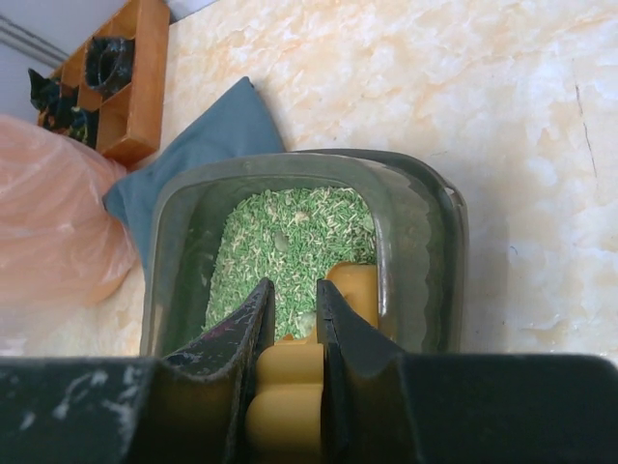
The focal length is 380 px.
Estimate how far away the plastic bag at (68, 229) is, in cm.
43.9
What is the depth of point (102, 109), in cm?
56.9
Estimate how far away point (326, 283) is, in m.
0.14
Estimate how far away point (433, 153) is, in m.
0.30
